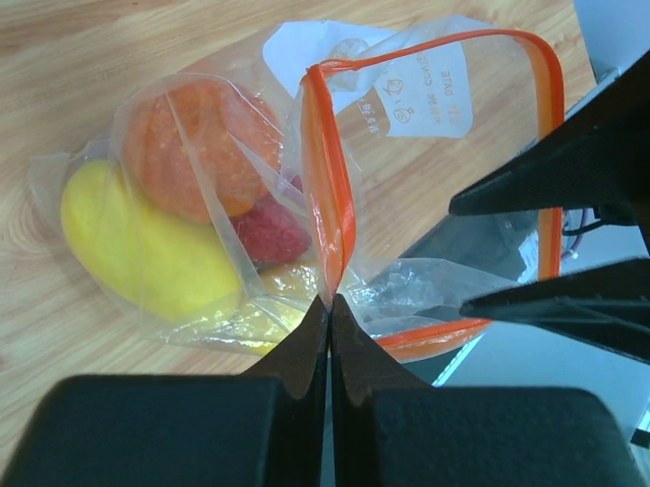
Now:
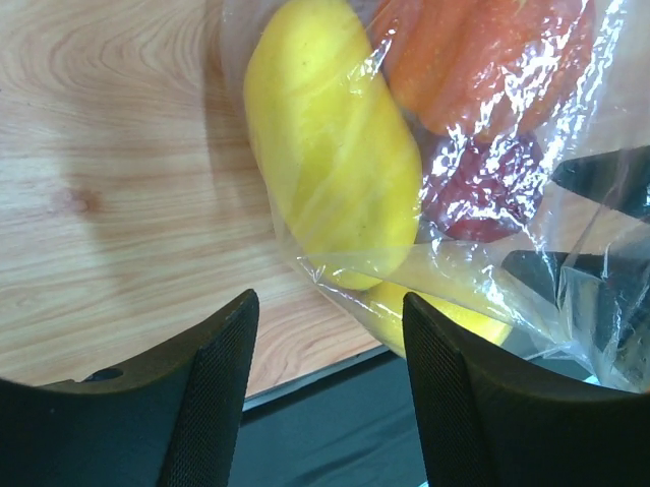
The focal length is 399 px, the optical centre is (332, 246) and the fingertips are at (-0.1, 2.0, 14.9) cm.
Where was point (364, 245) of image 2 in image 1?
[193, 308]
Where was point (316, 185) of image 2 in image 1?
[138, 286]
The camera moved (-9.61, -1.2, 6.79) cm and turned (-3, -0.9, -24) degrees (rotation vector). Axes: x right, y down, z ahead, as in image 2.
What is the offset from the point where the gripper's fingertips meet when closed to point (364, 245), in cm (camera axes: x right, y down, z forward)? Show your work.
Match in image 1: (193, 308)
Lens distortion: small
Without the rotation = (193, 308) rotated by (3, 0.9, 24) degrees = (191, 227)
Parallax in x = 191 - 364 = -173 px
Pixels from centre = 191 - 332 = -141 px
Depth = (focal length * move right - pixels from centre * move ahead) / parallax = (399 * (-9.61) - (-141) * 6.79) / (-173) = (-3834.39 - (-957.39)) / (-173) = -2877 / (-173) = 16.6 cm
Right of the camera = (x - centre x) * depth / focal length = (364 - 332) * 16.6 / 399 = 1.3 cm
Down from the camera = (y - centre y) * depth / focal length = (245 - 246) * 16.6 / 399 = 0.0 cm
From the fingertips = (right, down, depth) - fingertips = (1.3, 0.0, 16.6) - (-0.1, 2.0, 14.9) = (1.4, -2.0, 1.7) cm
Would the fingertips close on that exact spot? no
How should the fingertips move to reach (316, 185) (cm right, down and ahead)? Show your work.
Match in image 1: (138, 286)
Lens distortion: small
Without the rotation = (138, 286) rotated by (3, 0.9, 24) degrees = (150, 185)
Parallax in x = 150 - 316 = -166 px
Pixels from centre = 150 - 332 = -182 px
Depth = (focal length * move right - pixels from centre * move ahead) / parallax = (399 * (-9.61) - (-182) * 6.79) / (-166) = (-3834.39 - (-1235.78)) / (-166) = -2598.61 / (-166) = 15.7 cm
Right of the camera = (x - centre x) * depth / focal length = (316 - 332) * 15.7 / 399 = -0.6 cm
Down from the camera = (y - centre y) * depth / focal length = (185 - 246) * 15.7 / 399 = -2.4 cm
From the fingertips = (right, down, depth) - fingertips = (-0.6, -2.4, 15.7) - (-0.1, 2.0, 14.9) = (-0.5, -4.4, 0.8) cm
Would the fingertips close on that exact spot? no
